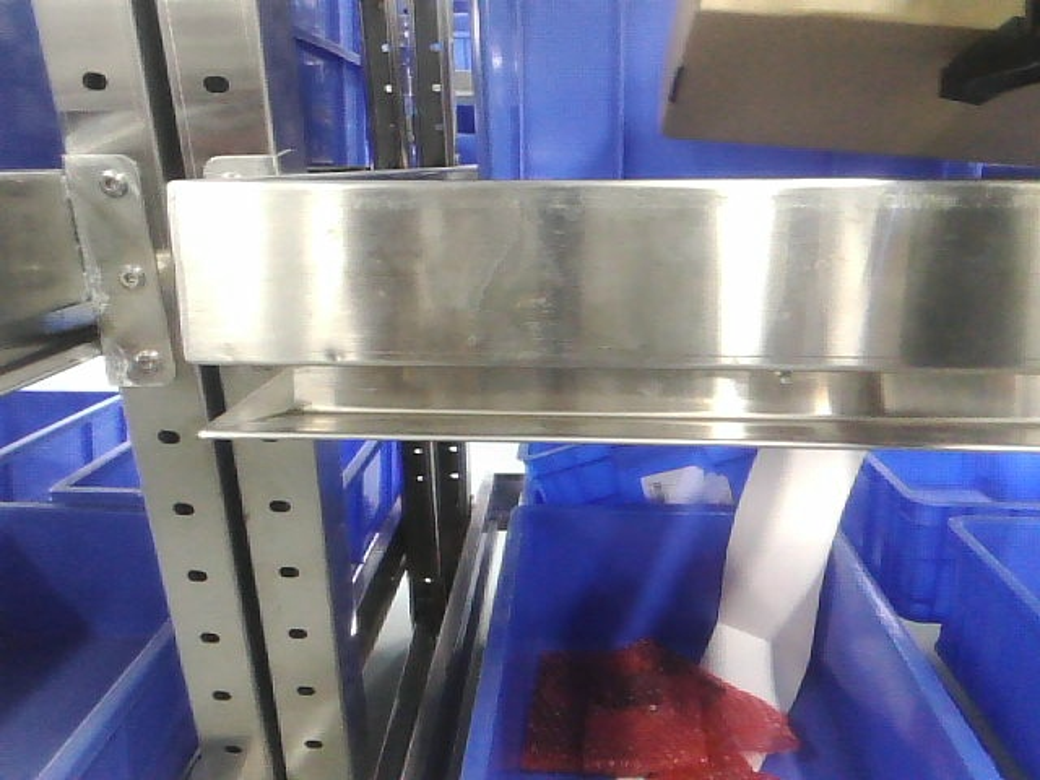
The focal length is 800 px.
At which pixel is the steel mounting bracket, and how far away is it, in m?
(112, 221), 0.419 m
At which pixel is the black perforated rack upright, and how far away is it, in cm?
(408, 47), 101.0 cm
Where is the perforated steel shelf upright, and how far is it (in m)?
(246, 587), 0.514 m
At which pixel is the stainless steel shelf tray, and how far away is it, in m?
(769, 312), 0.293 m
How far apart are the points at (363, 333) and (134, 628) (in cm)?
85.1
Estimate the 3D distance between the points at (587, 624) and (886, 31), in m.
0.748
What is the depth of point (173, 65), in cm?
40.1
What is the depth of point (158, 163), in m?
0.411
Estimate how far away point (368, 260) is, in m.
0.297
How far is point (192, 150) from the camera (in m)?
0.416
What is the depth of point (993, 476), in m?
1.316
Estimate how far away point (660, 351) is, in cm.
29.8
